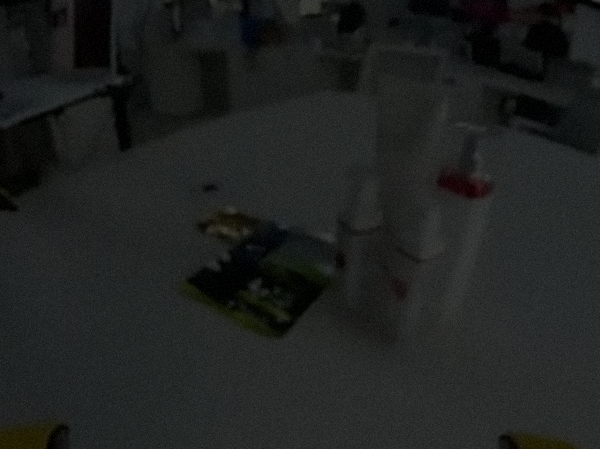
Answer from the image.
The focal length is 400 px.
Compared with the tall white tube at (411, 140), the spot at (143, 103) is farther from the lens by 3.514 m.
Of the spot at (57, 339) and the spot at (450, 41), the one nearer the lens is the spot at (57, 339).
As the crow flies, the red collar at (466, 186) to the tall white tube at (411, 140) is 0.050 m.
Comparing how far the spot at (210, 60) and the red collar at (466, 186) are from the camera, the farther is the spot at (210, 60).
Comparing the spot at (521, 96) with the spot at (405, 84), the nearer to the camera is the spot at (405, 84).
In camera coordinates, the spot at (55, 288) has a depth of 0.333 m.
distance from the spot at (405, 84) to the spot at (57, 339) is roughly 0.340 m
